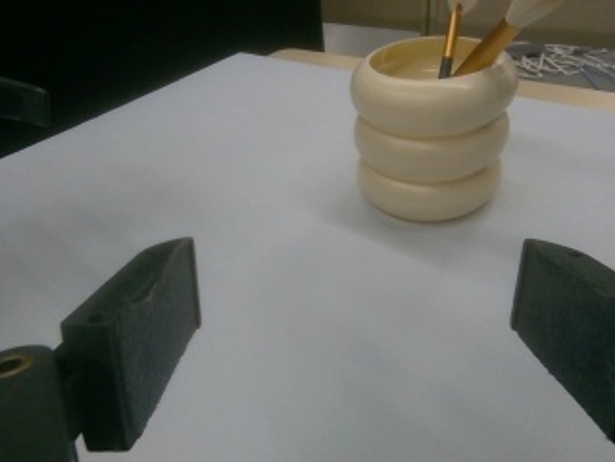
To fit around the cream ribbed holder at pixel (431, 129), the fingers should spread 0.093 m.
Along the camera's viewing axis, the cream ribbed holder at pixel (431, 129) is 0.243 m out.
